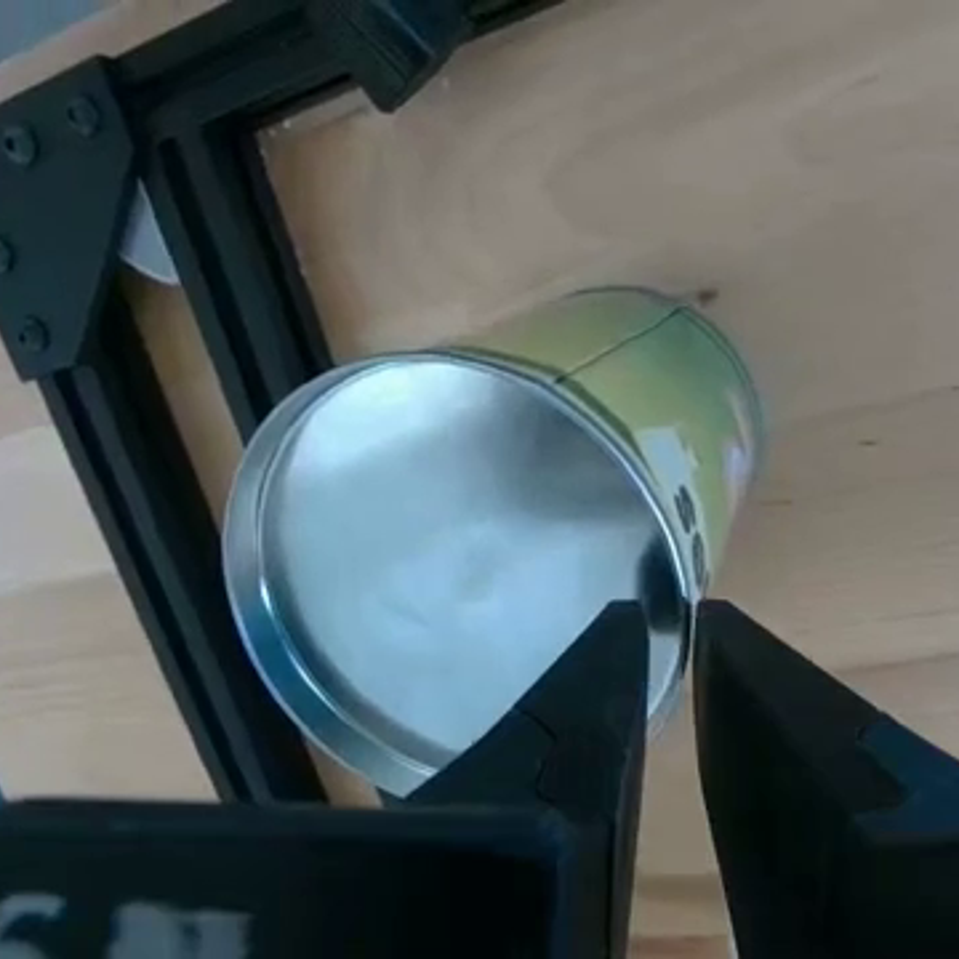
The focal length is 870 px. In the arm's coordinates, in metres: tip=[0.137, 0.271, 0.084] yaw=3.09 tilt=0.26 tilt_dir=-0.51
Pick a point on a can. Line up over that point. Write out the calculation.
Can: pixel (491, 480)
Spot straight below the gripper: (728, 476)
Gap right in the picture ≈ -0.026 m
Gap up in the picture ≈ 0.018 m
Picture right, in the arm's axes = (cos(yaw), sin(yaw)) = (cos(3.09), sin(3.09)) = (-0.999, 0.052)
Picture up, in the arm's axes = (-sin(yaw), cos(yaw)) = (-0.052, -0.999)
Move = gap right * picture right + gap up * picture up = -0.026 * (-0.999, 0.052) + 0.018 * (-0.052, -0.999) = (0.025, -0.019) m
Target = tip + move = (0.137, 0.271) + (0.025, -0.019) = (0.162, 0.252) m
Length of the move = sqrt(0.025^2 + (-0.019)^2) = 0.031 m
Lined up already (within 0.02 m)? 0.031 >= 0.02, so no
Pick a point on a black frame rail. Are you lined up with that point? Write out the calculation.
Black frame rail: pixel (147, 118)
Spot straight below the gripper: (728, 476)
Gap right in the picture ≈ -0.130 m
Gap up in the picture ≈ 0.081 m
Picture right, in the arm's axes = (cos(yaw), sin(yaw)) = (cos(3.09), sin(3.09)) = (-0.999, 0.052)
Picture up, in the arm's axes = (-sin(yaw), cos(yaw)) = (-0.052, -0.999)
Move = gap right * picture right + gap up * picture up = -0.130 * (-0.999, 0.052) + 0.081 * (-0.052, -0.999) = (0.126, -0.088) m
Target = tip + move = (0.137, 0.271) + (0.126, -0.088) = (0.263, 0.183) m
Length of the move = sqrt(0.126^2 + (-0.088)^2) = 0.154 m
Lined up (within 0.02 m)? 0.154 >= 0.02, so no
